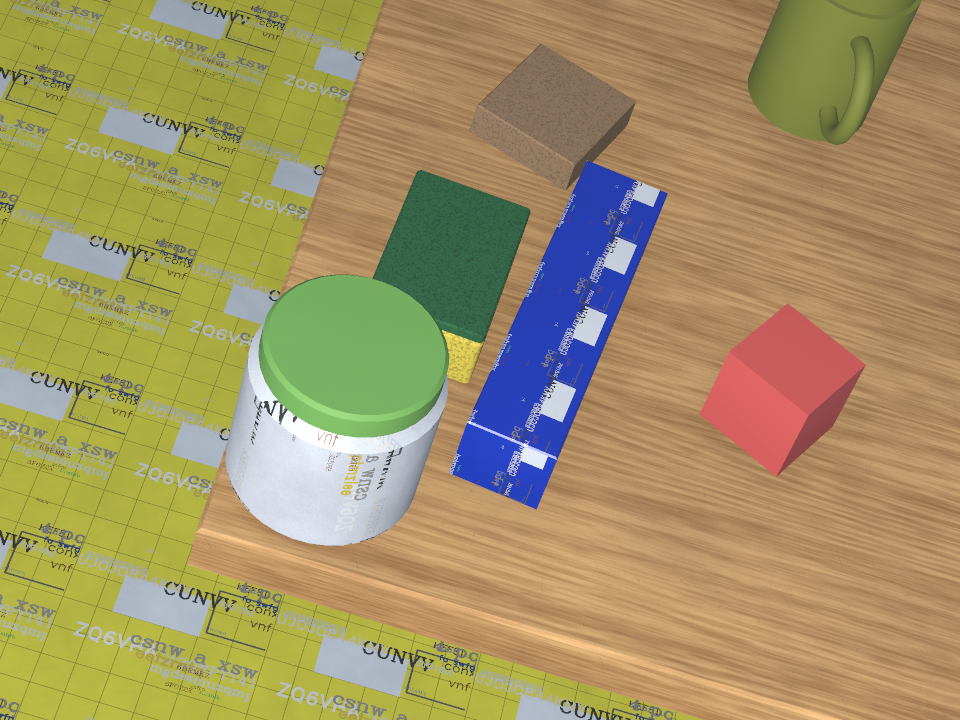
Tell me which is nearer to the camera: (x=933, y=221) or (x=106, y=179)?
(x=933, y=221)

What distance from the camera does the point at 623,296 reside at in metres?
1.187

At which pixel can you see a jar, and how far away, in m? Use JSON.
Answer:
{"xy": [337, 410], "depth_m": 1.034}

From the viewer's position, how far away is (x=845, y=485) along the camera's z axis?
1196mm

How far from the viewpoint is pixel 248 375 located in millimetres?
1063

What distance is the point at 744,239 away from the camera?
1288mm

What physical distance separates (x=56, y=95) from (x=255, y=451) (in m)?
1.518

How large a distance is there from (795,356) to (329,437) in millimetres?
253

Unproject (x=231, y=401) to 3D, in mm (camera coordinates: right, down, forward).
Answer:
(-234, 39, 2321)

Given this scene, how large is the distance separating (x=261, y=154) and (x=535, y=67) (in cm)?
125.4

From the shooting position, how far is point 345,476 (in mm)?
1059

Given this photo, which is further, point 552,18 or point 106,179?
point 106,179

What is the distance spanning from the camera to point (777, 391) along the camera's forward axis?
115.9cm

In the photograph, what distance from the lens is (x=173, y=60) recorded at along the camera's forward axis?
259.0 cm

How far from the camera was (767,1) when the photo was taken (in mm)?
1415

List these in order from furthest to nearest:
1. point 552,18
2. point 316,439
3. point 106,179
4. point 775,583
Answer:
1. point 106,179
2. point 552,18
3. point 775,583
4. point 316,439

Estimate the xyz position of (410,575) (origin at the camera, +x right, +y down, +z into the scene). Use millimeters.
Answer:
(-31, 97, 1106)

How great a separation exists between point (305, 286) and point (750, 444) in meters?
0.248

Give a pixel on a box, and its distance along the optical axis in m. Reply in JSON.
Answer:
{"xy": [552, 116], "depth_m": 1.285}
